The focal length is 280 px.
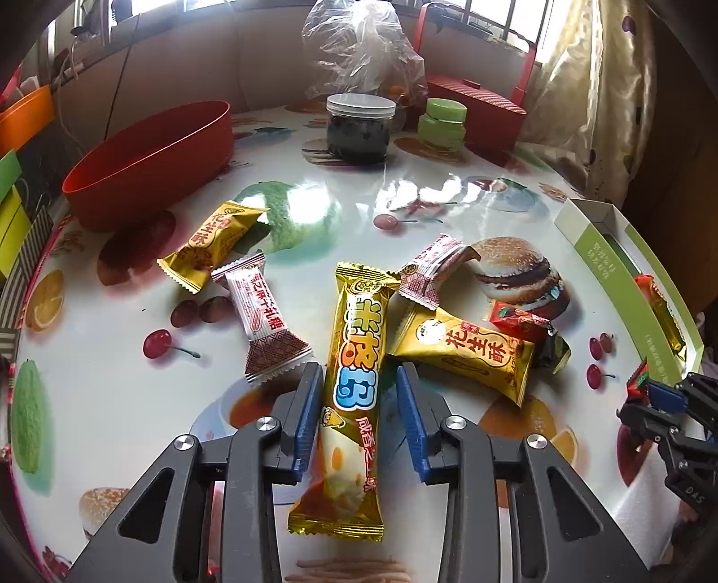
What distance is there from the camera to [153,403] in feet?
0.357

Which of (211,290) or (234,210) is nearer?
(211,290)

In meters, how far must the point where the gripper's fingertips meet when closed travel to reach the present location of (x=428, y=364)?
0.039

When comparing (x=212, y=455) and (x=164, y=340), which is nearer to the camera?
(x=212, y=455)

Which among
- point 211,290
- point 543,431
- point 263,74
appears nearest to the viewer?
point 543,431

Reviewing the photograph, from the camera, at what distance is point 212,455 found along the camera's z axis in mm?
65

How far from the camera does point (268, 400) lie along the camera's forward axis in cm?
12.1

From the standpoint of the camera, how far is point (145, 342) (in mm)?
127

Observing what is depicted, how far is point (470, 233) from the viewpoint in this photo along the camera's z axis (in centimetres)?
20.5

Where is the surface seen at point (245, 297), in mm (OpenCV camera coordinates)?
(-56, -2, 131)

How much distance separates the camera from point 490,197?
9.71 inches

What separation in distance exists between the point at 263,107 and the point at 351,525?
0.537 m

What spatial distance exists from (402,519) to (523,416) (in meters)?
0.085

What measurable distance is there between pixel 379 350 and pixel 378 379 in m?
0.013

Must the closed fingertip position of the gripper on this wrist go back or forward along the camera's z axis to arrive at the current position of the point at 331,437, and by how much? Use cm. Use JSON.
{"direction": "back", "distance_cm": 4.0}

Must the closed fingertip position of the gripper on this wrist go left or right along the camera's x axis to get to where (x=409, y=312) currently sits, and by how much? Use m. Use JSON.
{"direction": "right", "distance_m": 0.029}

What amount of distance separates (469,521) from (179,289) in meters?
0.184

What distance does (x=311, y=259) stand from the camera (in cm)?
17.2

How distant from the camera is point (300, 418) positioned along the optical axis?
0.264 ft

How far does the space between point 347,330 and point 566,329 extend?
165 mm

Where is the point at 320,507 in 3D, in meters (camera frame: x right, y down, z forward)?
(-0.013, 0.073, 0.077)

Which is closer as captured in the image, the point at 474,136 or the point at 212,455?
the point at 212,455

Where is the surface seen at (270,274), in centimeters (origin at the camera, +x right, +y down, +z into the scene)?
(-5.3, -1.7, 16.3)

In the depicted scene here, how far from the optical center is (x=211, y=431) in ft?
0.353

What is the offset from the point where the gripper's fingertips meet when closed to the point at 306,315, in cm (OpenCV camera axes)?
(-2.7, -2.7, 1.9)

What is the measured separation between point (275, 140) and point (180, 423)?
306mm

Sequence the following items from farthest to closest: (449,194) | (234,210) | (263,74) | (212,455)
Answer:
(263,74), (449,194), (234,210), (212,455)
